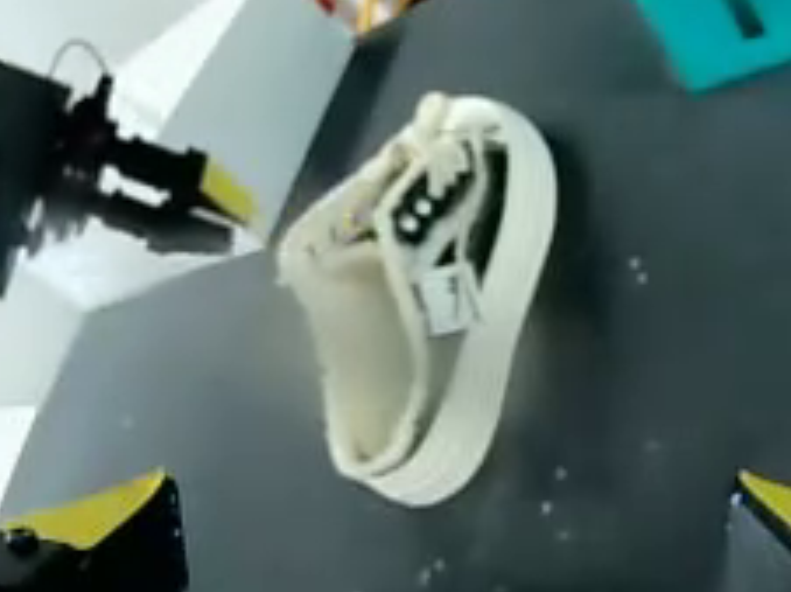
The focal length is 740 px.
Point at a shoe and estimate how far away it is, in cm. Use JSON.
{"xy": [411, 267], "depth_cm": 36.8}
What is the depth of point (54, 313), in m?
1.611
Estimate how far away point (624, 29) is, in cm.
51.8
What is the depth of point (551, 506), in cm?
32.3
